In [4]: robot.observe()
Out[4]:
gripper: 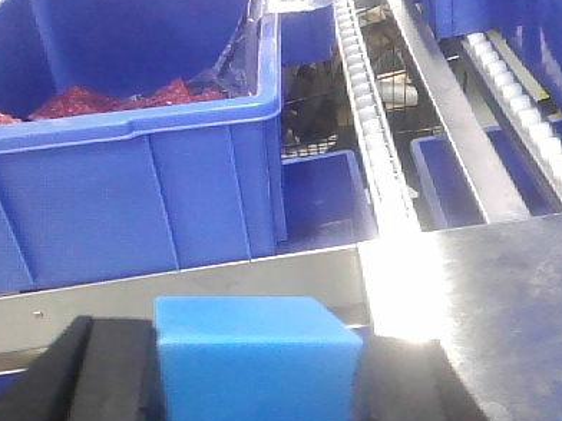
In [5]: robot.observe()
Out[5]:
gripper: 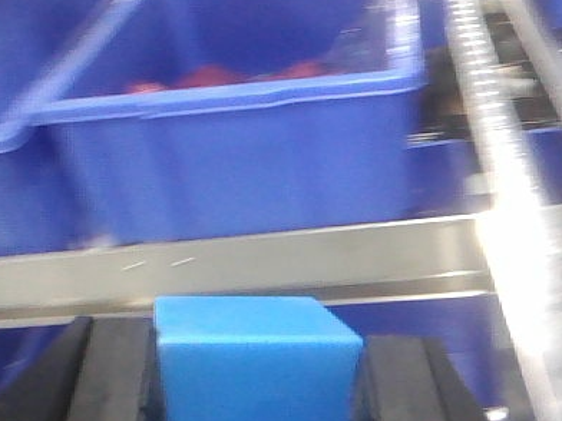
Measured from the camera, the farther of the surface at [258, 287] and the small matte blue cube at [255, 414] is the surface at [258, 287].
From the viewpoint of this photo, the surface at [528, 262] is 565 millimeters away.
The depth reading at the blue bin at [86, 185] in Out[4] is 574 millimeters.
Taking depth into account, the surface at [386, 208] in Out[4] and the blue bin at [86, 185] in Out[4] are 289 millimeters apart.
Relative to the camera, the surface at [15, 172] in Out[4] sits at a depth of 561 millimeters.
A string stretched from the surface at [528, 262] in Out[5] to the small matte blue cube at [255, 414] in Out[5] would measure 490 millimeters.
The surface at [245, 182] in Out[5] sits 686 millimeters from the camera.
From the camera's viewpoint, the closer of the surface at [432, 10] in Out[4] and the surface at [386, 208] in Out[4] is the surface at [386, 208] in Out[4].
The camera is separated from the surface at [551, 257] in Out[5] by 568 millimeters.
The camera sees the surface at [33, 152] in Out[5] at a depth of 743 millimeters.
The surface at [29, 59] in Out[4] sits 887 millimeters from the camera.
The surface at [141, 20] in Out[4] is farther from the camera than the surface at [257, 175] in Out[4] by 344 millimeters.
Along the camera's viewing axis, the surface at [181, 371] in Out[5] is 113 millimeters out.
